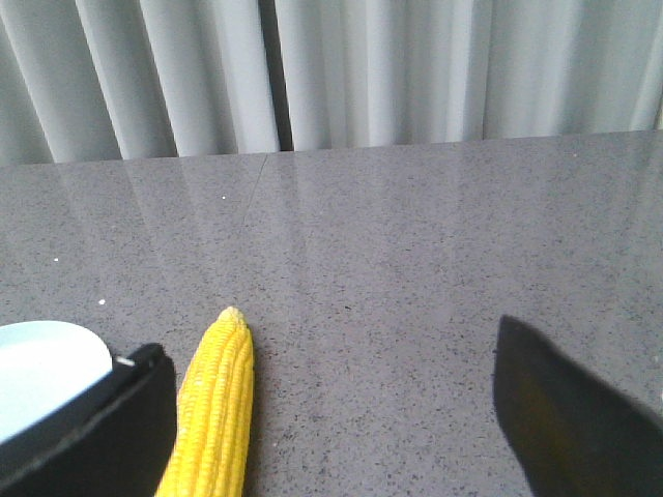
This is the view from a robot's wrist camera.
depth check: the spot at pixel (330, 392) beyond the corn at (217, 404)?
yes
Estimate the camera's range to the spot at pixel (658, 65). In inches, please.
26.8 in
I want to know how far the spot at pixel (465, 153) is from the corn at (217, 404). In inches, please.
20.5 in
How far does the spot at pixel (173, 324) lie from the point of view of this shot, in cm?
44.9 cm
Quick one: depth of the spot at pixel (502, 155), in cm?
69.3 cm
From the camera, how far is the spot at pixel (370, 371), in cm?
38.7 cm
